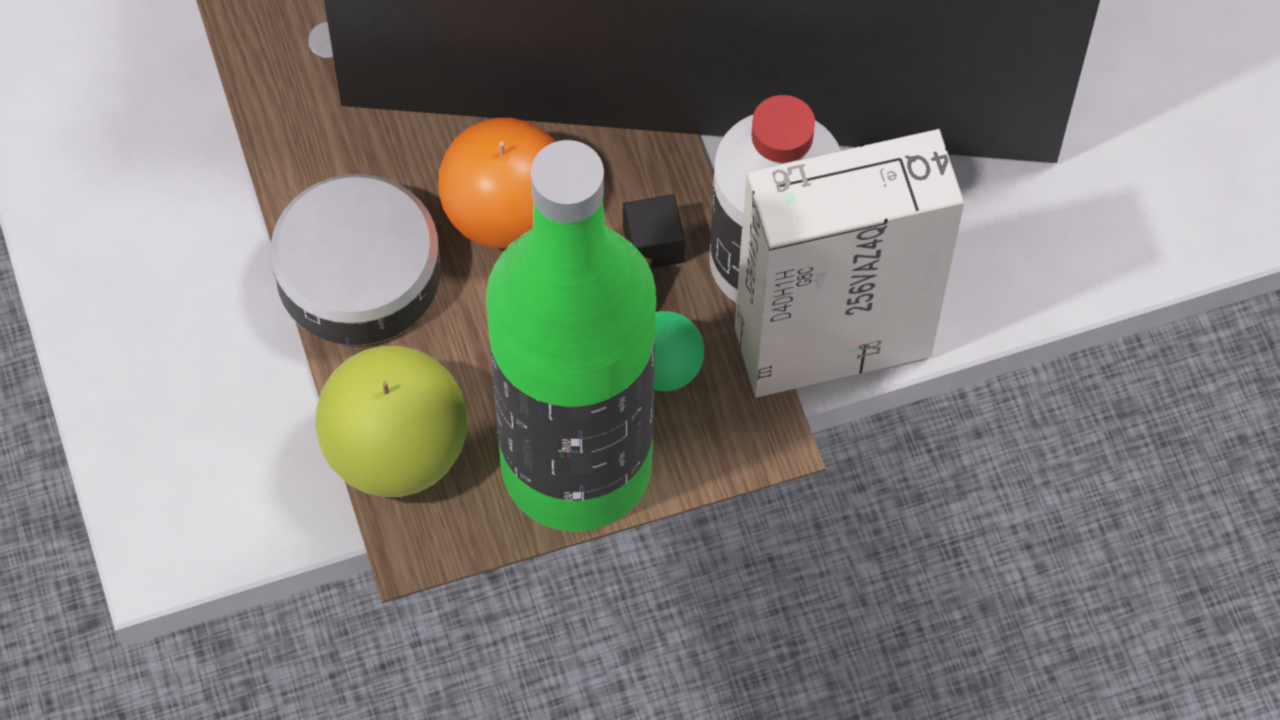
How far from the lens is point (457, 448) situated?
1504 millimetres

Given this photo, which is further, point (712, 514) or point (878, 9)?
point (712, 514)

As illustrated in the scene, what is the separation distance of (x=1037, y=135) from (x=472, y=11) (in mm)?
302

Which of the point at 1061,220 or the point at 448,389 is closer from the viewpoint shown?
the point at 448,389

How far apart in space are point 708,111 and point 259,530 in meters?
0.319

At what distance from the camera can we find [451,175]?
1.555 meters

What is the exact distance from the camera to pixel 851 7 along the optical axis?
4.917ft

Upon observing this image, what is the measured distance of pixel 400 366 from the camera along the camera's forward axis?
1.492 meters

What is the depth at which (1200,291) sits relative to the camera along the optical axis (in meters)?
1.590

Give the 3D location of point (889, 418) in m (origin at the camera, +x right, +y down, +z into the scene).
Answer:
(0.206, 0.048, 2.535)

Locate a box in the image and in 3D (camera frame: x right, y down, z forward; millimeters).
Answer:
(845, 261), at (96, -46, 1443)

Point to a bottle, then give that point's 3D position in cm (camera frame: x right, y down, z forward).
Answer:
(572,352), at (-3.0, -0.3, 135.2)

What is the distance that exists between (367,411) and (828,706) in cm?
101.8

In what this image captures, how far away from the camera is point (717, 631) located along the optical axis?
2455mm

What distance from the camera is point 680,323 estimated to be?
5.039 ft

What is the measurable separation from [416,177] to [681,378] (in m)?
0.190

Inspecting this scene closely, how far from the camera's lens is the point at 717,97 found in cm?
158.8

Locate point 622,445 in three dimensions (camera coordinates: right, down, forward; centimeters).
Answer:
(-0.8, 4.0, 145.1)

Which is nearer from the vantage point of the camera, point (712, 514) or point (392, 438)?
point (392, 438)
